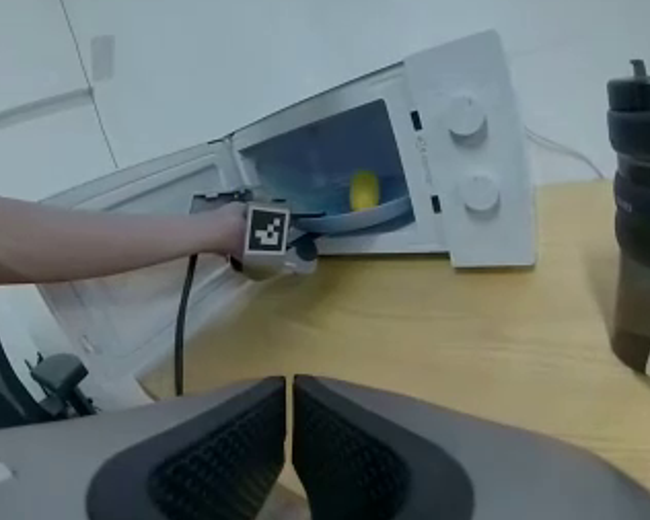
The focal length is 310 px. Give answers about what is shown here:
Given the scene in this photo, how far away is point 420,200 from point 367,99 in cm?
13.5

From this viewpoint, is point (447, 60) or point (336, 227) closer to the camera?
point (447, 60)

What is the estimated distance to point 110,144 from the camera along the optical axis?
3.529ft

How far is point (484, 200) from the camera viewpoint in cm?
29.1

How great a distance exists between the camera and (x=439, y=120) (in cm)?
28.4

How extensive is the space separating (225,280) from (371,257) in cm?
23.7

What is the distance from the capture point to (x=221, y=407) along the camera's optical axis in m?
0.089

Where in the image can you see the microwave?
(400, 169)

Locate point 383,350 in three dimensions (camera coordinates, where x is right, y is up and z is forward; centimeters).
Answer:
(5.6, -8.6, 29.2)

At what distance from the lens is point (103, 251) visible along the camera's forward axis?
0.871 ft

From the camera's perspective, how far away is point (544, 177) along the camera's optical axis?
1.678ft

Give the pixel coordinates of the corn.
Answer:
[365,190]

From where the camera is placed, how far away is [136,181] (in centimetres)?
36.6

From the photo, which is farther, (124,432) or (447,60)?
(447,60)

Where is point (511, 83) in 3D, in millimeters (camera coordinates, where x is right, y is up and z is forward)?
(170, 153, 233)

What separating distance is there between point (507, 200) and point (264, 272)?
26.7 centimetres

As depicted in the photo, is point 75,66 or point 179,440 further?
point 75,66

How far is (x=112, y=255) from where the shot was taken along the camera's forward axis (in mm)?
271

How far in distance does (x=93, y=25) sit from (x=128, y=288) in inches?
52.24
